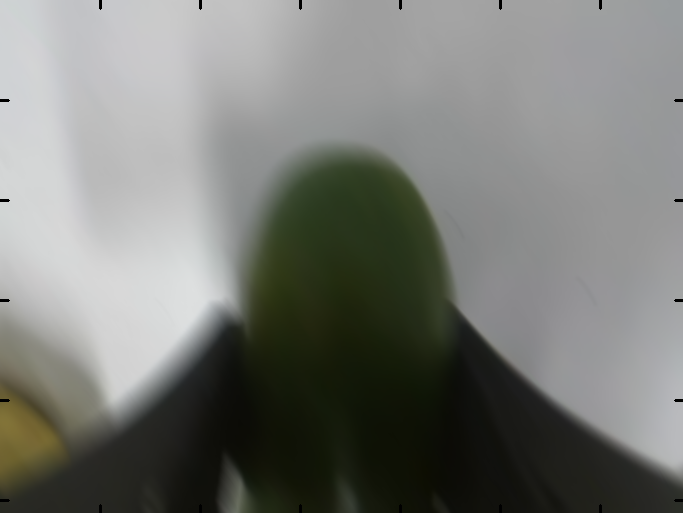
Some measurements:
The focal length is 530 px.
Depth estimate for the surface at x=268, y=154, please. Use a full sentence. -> In camera coordinates, the surface at x=268, y=154 has a depth of 114 mm.
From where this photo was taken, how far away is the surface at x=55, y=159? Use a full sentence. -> From the lens, the surface at x=55, y=159 is about 117 mm away.
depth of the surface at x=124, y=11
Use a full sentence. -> Along the camera's viewing axis, the surface at x=124, y=11 is 103 mm out.
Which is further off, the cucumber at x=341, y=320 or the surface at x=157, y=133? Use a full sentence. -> Looking at the cucumber at x=341, y=320 and the surface at x=157, y=133, the one further back is the surface at x=157, y=133.
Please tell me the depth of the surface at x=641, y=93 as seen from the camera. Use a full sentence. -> The surface at x=641, y=93 lies at roughly 104 mm from the camera.
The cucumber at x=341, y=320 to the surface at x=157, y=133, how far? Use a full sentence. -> A straight line from the cucumber at x=341, y=320 to the surface at x=157, y=133 would be 60 mm long.
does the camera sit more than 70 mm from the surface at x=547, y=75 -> Yep.
